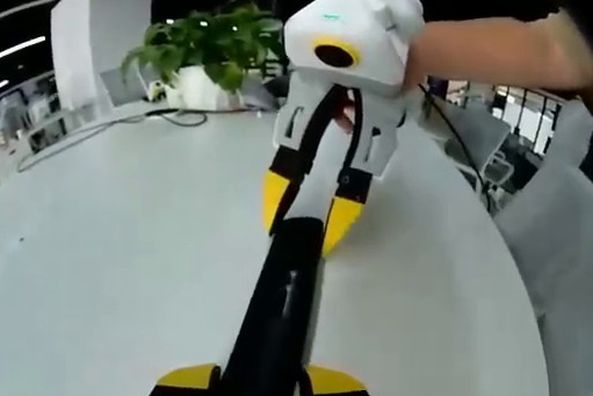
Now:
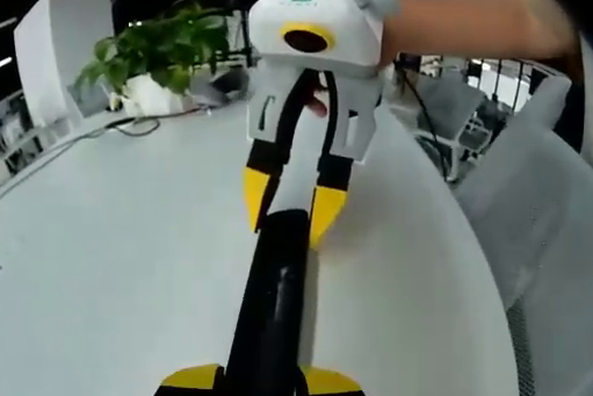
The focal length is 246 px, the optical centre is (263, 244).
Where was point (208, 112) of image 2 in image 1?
[258, 113]
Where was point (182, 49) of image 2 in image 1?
[239, 46]
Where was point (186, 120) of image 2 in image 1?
[233, 118]
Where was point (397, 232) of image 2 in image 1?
[456, 252]
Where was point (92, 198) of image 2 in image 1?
[139, 180]
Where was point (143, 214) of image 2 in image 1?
[207, 203]
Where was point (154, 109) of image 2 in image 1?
[200, 103]
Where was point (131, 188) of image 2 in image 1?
[188, 176]
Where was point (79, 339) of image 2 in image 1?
[130, 335]
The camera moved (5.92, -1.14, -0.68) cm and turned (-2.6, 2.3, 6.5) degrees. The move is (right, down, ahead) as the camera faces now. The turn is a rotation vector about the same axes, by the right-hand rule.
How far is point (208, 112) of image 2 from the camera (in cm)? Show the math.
In image 1: (258, 113)
Lens distortion: too large to triangulate
Depth by eye ≈ 49.8 cm
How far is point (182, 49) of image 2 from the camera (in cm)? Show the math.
In image 1: (239, 46)
Lens distortion: too large to triangulate
Depth by eye ≈ 38.0 cm
